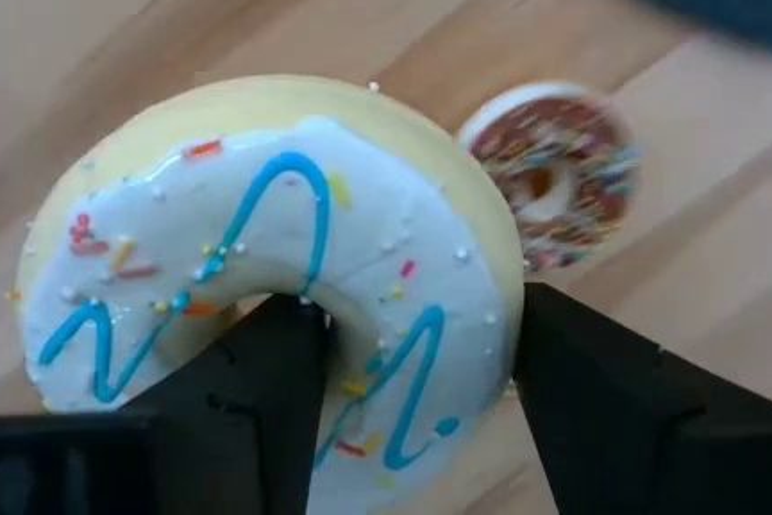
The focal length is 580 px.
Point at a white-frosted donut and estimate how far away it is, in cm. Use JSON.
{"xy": [277, 185], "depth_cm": 7.4}
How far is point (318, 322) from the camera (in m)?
0.082
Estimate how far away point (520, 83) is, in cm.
14.4
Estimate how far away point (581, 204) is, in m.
0.142
